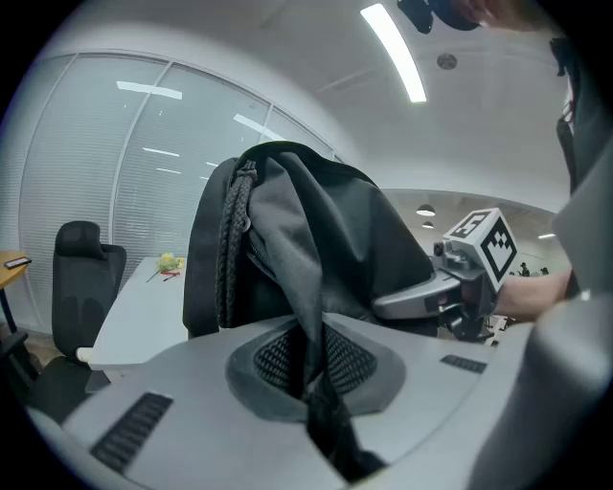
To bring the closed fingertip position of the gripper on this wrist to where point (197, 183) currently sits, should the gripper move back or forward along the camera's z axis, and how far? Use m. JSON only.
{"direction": "forward", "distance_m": 0.817}

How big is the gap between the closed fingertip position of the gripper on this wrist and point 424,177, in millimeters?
2963

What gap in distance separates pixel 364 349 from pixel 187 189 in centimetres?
134.7

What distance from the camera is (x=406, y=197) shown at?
270.8 centimetres

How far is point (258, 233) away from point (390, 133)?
3.564m

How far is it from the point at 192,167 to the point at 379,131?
3.319 metres

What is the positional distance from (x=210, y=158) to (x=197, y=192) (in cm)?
30.2

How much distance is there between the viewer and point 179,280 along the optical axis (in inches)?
22.84

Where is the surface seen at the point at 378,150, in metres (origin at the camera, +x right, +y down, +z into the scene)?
(1.417, -1.876, 2.427)

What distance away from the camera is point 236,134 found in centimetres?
102.0

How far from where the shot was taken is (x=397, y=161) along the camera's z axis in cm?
222.9

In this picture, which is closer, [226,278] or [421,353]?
[421,353]

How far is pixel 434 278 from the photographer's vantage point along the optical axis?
0.150 m

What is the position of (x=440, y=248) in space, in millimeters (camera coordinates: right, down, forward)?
(189, 6, 164)

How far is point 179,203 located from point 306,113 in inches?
69.01

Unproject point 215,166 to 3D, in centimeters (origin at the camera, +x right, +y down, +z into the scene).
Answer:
(-75.7, -64.6, 98.8)

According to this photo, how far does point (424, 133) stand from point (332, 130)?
6.215ft

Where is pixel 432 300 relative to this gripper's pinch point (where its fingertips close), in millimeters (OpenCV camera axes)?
(129, 8, 15)

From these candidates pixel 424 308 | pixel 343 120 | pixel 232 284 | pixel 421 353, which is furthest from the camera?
pixel 343 120

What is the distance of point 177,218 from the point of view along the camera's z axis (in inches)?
34.48

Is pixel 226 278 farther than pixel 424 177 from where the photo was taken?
No

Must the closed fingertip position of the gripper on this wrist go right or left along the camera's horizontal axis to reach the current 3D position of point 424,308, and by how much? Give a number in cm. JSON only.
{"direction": "right", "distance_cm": 12.3}

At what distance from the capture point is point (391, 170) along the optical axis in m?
2.307

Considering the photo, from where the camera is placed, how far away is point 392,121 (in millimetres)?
2019

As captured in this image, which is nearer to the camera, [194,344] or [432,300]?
[194,344]

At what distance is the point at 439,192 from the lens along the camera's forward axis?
1861 millimetres

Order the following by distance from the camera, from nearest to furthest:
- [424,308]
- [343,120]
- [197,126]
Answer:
[424,308] < [197,126] < [343,120]
